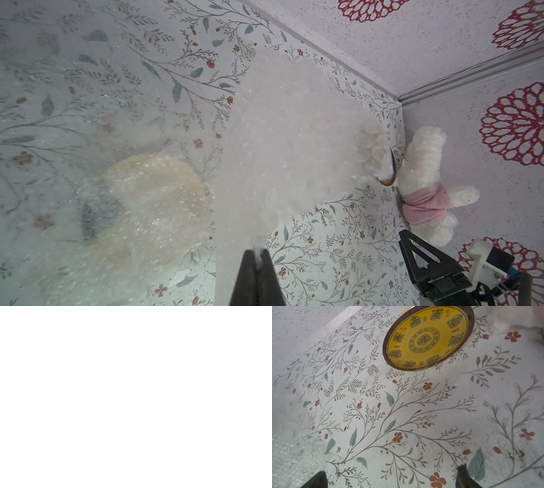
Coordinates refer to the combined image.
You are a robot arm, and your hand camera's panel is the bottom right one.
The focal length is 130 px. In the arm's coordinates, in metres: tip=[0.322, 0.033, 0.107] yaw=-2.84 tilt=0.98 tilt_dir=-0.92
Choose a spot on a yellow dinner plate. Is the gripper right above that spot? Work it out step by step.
Yellow dinner plate: pixel (427, 332)
Spot straight below the gripper: (426, 476)
Offset right in the picture ≈ 0.030 m
Offset up in the picture ≈ 0.195 m
Picture right, in the arm's axes = (cos(yaw), sin(yaw)) = (cos(-2.84), sin(-2.84)) = (-0.955, -0.297)
Picture up, in the arm's axes = (-sin(yaw), cos(yaw)) = (0.297, -0.955)
Move = offset right × picture right + offset up × picture up = 0.030 × (-0.955, -0.297) + 0.195 × (0.297, -0.955) = (0.029, -0.195) m
Goal = tip + move = (0.322, 0.033) + (0.029, -0.195) = (0.351, -0.162) m
Length of the move = √(0.029² + (-0.195)²) = 0.197 m
Lined up (within 0.02 m)? 0.197 ≥ 0.02, so no
